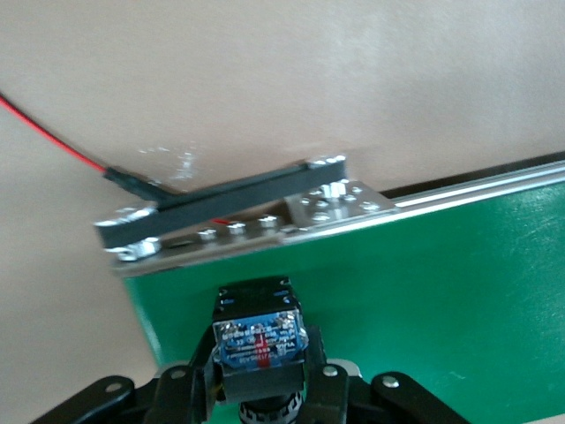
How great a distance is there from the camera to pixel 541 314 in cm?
18.1

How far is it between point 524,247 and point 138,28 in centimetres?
23.0

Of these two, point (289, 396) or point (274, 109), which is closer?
point (289, 396)

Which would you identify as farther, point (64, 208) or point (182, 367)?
point (64, 208)

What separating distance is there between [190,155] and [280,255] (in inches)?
3.66

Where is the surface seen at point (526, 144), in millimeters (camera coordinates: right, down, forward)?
(162, -48, 227)

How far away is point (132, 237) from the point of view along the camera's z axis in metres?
0.15

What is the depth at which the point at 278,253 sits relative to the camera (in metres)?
0.15

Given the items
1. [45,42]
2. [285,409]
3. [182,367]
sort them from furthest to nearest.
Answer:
[45,42] → [285,409] → [182,367]

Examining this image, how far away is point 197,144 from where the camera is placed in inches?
8.07

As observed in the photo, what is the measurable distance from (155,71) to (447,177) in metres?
0.19

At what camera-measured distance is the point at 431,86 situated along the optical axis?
0.21m

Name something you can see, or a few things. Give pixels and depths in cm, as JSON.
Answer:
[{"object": "conveyor belt", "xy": [424, 291], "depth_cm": 16.9}]

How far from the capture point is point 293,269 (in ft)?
0.52

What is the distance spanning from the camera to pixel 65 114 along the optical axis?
192 millimetres

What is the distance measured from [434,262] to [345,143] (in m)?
0.09

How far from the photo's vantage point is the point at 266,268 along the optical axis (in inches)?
6.18

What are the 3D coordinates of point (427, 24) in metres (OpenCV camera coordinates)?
(0.083, -0.112, 0.198)
